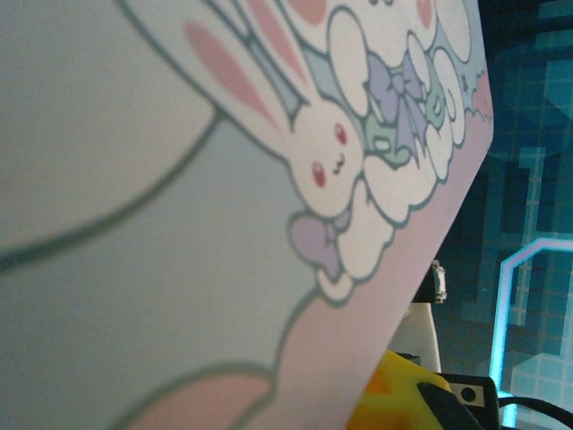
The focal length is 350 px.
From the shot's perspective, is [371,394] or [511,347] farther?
[511,347]

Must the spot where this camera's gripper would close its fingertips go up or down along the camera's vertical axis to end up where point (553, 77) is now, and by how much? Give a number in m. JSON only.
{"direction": "up", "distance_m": 0.245}

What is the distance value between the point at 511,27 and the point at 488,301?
45.0cm

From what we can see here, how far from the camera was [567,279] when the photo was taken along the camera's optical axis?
1.802 feet

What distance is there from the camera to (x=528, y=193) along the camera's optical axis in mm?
560

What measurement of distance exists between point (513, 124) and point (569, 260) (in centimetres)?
23.2

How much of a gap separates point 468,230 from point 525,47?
0.303 meters

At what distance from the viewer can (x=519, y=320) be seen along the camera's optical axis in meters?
0.583

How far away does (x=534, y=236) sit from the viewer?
56.2cm

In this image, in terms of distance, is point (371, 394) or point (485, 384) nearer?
point (371, 394)

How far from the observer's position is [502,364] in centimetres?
60.2

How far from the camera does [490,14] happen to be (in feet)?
1.821

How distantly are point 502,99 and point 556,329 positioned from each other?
1.259 ft

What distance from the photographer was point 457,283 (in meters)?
0.620

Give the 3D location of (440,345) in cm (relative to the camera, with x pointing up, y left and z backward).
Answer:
(-24.3, -28.6, -64.4)

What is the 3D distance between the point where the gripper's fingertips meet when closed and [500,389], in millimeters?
688

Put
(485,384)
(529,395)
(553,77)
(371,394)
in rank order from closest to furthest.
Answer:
(371,394)
(485,384)
(553,77)
(529,395)

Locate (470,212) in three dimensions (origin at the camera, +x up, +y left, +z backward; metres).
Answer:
(0.003, -0.318, -0.599)

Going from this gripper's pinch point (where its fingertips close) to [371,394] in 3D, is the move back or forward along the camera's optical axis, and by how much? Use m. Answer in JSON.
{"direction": "back", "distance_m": 0.034}

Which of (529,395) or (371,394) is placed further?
(529,395)

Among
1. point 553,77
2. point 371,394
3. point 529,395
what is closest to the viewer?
point 371,394

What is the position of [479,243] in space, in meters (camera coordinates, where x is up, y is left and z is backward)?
(-0.050, -0.333, -0.597)

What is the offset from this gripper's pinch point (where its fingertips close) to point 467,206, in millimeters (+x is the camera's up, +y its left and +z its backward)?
(48, -312, -506)

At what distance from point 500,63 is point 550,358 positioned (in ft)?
1.615

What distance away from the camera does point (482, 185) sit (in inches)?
23.11

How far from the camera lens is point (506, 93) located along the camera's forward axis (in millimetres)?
557

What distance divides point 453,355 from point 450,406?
68.3 centimetres
